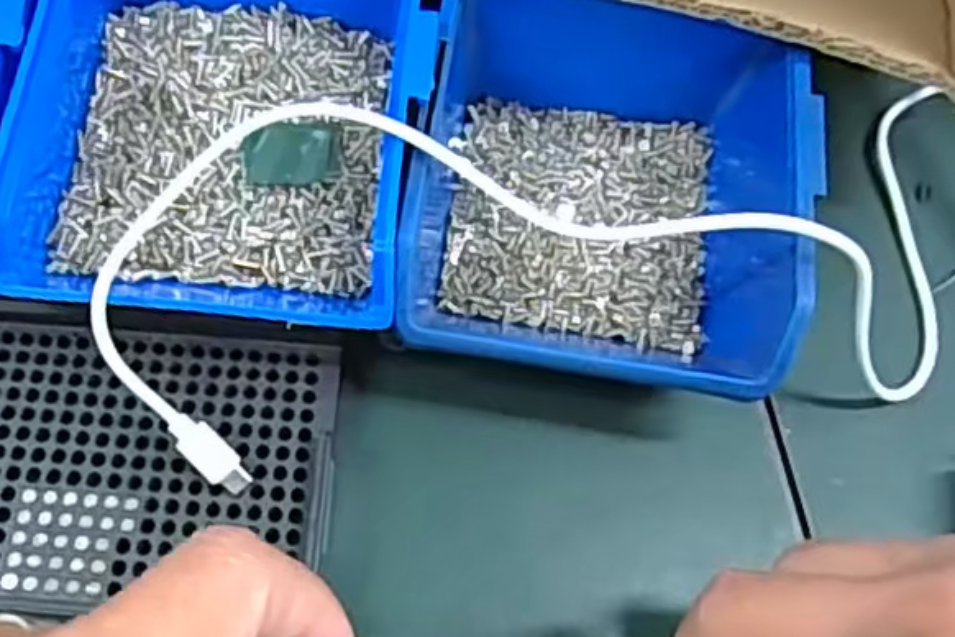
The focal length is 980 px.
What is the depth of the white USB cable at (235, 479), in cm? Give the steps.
Opposite edges: (89, 320), (908, 208)
Physical size ~ 25.8 cm
Size in the image = sqrt((908 - 89)**2 + (320 - 208)**2) = 827 px
Depth = focal length * physical size / size in the image = 980 * 25.8 / 827 = 30.6 cm
